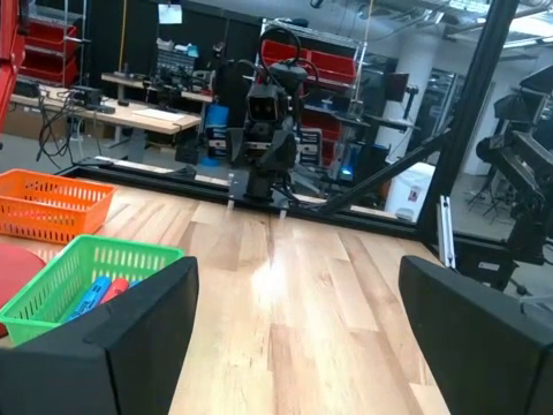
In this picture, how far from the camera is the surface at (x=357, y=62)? Roughly 4846mm
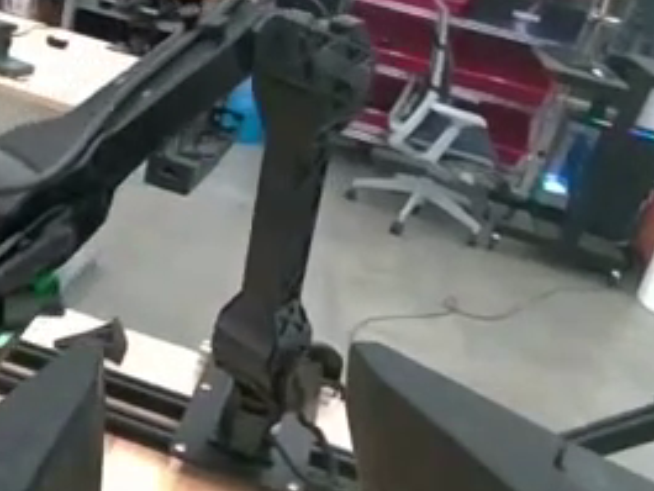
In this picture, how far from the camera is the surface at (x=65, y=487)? Roughly 75mm
